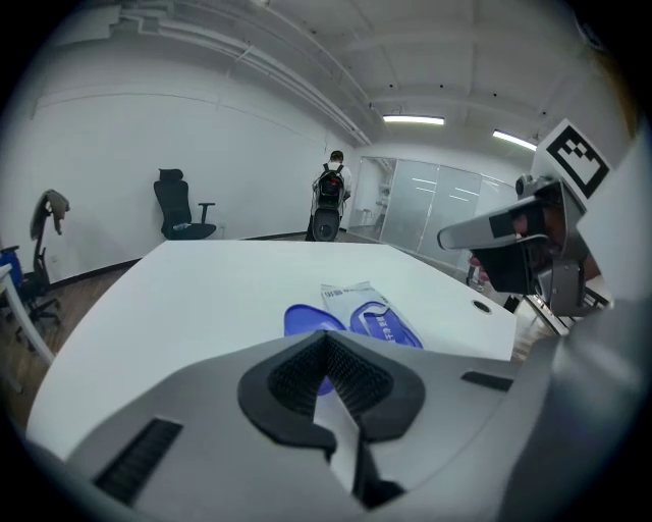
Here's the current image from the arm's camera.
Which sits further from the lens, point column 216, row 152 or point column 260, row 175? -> Point column 260, row 175.
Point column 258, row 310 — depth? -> Approximately 0.7 ft.
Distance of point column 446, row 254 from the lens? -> Approximately 10.7 ft.
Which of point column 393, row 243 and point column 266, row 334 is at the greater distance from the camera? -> Point column 393, row 243.
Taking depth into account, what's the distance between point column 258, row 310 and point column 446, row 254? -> Approximately 14.5 ft.
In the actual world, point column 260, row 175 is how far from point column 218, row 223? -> Approximately 3.4 ft.
